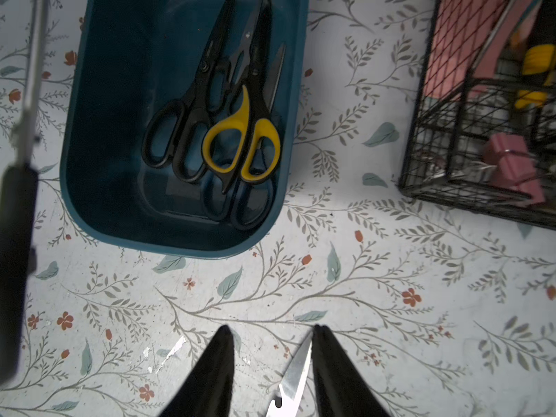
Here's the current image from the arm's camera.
the spot at (379, 220) camera distance: 21 cm
the spot at (416, 386) camera distance: 20 cm
distance from camera to the spot at (425, 294): 20 cm
the spot at (416, 386) to the spot at (454, 400) straight line: 3 cm
the spot at (375, 252) distance from viewpoint: 21 cm
the spot at (454, 400) depth: 20 cm
closest to lens, the spot at (125, 225) or the spot at (186, 305): the spot at (125, 225)
3D dist the spot at (379, 220) to the spot at (375, 252): 3 cm
